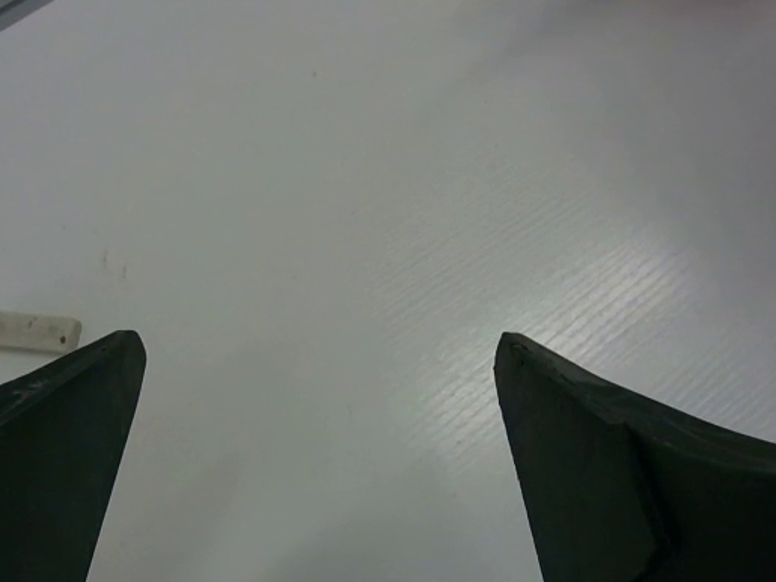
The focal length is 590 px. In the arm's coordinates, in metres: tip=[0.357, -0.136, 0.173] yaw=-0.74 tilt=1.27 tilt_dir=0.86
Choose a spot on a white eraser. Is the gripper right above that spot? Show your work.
White eraser: pixel (11, 330)
Going straight down, the gripper lands at: (366, 433)
Gap right in the image ~ -0.205 m
Gap up in the image ~ 0.060 m
Image right, in the arm's axes = (cos(yaw), sin(yaw)) = (cos(-0.74), sin(-0.74)) = (0.738, -0.674)
Image up, in the arm's axes = (-sin(yaw), cos(yaw)) = (0.674, 0.738)
Move = gap right * image right + gap up * image up = -0.205 * (0.738, -0.674) + 0.060 * (0.674, 0.738) = (-0.111, 0.182) m
New position = tip + move = (0.357, -0.136) + (-0.111, 0.182) = (0.246, 0.046) m
Distance to move = sqrt((-0.111)**2 + 0.182**2) = 0.213 m
Lined up (within 0.02 m)? 0.213 >= 0.02, so no
